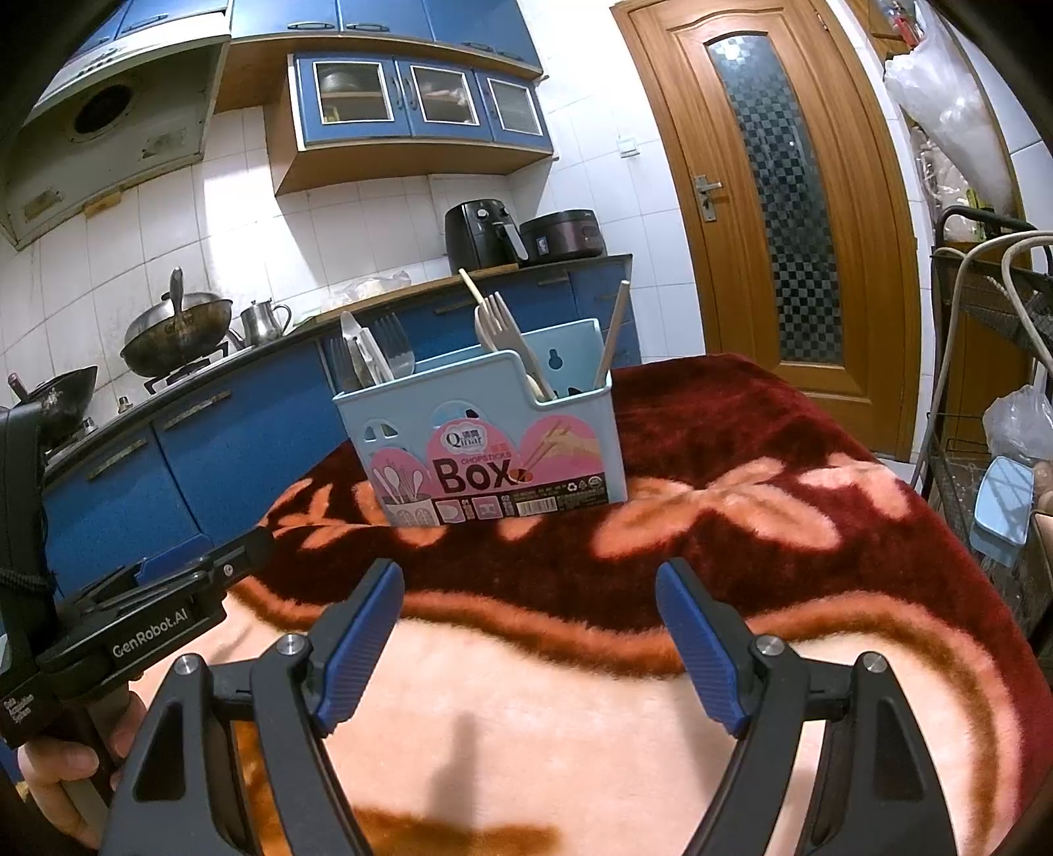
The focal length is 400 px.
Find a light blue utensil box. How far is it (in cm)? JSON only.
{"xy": [455, 441], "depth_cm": 25.3}
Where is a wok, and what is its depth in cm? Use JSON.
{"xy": [203, 328], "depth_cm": 63.4}
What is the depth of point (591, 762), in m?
0.108
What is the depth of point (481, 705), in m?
0.141
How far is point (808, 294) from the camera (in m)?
1.063
